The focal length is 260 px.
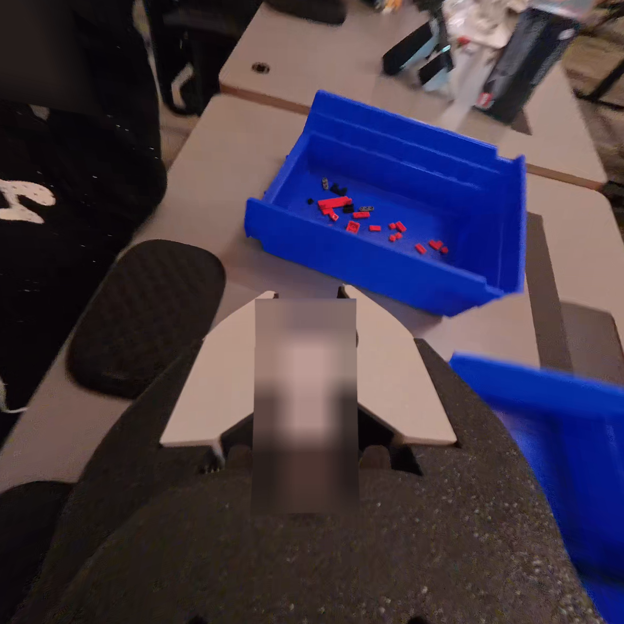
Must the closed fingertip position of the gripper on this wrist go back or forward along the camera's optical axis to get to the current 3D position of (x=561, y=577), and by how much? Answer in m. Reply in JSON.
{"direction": "back", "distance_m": 0.101}

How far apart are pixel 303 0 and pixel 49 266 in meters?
0.763

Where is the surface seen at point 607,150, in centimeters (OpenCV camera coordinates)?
(213.7, -116.8, 189.1)

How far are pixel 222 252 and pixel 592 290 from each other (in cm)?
56.0

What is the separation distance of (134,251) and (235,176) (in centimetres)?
18.7

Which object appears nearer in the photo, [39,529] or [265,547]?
[265,547]

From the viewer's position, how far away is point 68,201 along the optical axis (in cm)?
27.6

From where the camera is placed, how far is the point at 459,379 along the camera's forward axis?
0.078 meters

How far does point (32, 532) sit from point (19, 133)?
0.345 meters

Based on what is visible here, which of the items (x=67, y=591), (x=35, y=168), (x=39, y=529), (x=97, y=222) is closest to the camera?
(x=67, y=591)

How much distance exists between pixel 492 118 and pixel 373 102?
25.1cm

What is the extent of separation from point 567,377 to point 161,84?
3.934 ft

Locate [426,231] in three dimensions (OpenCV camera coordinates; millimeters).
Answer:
(174, -123, 397)

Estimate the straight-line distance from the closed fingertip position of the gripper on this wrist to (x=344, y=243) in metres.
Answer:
0.144

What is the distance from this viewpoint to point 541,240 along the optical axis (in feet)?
1.424

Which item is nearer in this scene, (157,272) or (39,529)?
(39,529)

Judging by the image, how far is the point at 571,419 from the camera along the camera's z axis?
0.989 ft

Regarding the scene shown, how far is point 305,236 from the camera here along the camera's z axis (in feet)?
0.934

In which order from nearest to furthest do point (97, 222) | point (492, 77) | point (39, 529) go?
point (39, 529), point (97, 222), point (492, 77)

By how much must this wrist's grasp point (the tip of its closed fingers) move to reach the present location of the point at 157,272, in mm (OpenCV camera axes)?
(-179, -36, 163)

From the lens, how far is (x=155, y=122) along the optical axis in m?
0.291

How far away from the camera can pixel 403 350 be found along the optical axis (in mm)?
88

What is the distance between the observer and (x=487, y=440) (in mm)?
62

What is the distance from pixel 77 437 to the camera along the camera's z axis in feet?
0.823

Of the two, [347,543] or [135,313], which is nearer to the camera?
[347,543]

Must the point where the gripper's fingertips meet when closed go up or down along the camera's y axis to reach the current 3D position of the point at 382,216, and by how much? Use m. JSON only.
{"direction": "up", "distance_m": 0.135}

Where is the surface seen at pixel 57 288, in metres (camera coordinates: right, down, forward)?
(-0.259, -0.024, 0.267)
